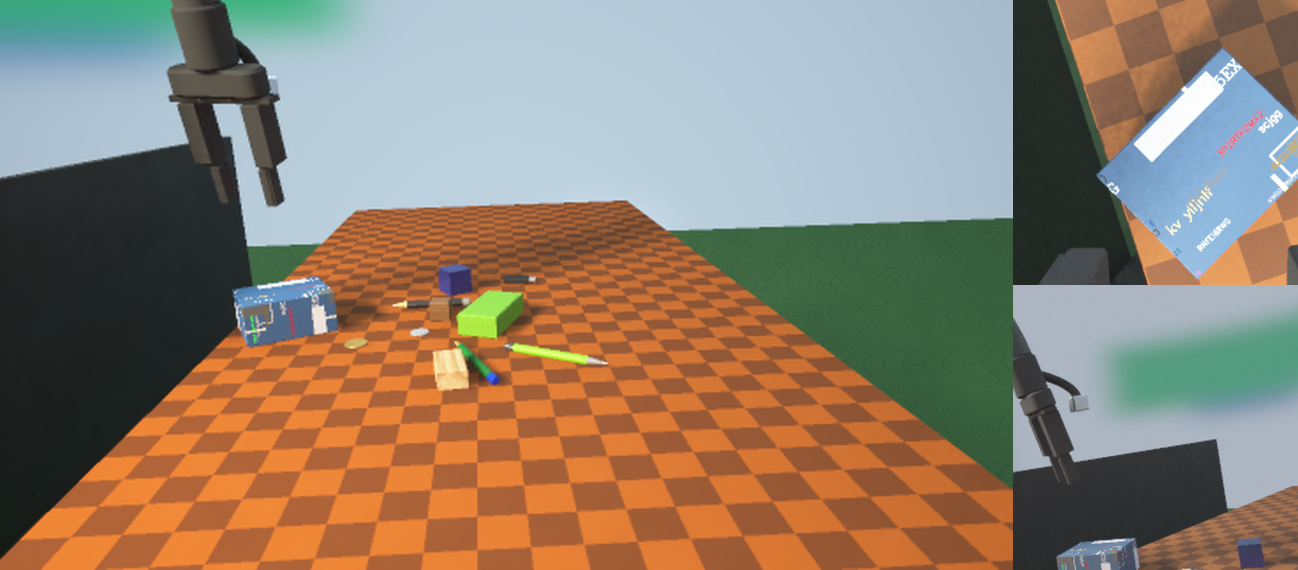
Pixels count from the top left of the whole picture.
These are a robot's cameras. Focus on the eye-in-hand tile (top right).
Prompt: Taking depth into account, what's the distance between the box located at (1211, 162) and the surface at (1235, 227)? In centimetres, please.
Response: 3.7 centimetres.

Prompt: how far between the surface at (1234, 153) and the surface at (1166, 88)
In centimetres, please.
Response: 7.7 centimetres.

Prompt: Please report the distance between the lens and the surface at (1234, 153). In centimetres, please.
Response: 20.5 centimetres.

